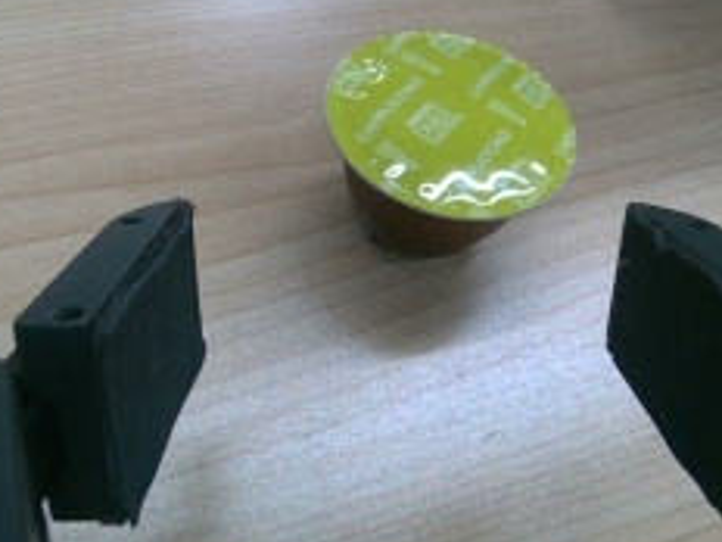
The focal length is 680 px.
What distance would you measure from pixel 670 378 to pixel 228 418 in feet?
0.276

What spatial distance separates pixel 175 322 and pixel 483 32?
158 millimetres

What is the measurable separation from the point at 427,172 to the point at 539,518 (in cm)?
7.2

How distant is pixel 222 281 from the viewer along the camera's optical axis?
0.154 metres

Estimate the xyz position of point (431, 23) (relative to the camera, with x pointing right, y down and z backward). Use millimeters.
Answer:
(22, -78, -212)

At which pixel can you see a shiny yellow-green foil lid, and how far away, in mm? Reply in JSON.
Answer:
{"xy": [449, 144], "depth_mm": 136}

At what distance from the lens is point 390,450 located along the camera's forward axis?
5.46 inches

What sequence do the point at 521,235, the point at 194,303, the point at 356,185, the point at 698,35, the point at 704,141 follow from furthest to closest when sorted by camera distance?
1. the point at 698,35
2. the point at 704,141
3. the point at 521,235
4. the point at 356,185
5. the point at 194,303

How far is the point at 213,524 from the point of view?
5.00 inches

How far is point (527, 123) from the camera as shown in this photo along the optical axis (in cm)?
14.2

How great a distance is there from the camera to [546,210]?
17.7 centimetres

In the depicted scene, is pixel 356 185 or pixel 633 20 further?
pixel 633 20

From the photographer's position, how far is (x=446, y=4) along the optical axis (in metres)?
0.218

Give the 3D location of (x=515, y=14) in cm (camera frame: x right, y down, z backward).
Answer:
(5.1, -8.4, -22.0)

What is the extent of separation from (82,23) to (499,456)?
16.3 cm

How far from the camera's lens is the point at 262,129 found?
18.0 cm

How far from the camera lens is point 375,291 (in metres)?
0.158

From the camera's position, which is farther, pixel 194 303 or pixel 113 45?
pixel 113 45
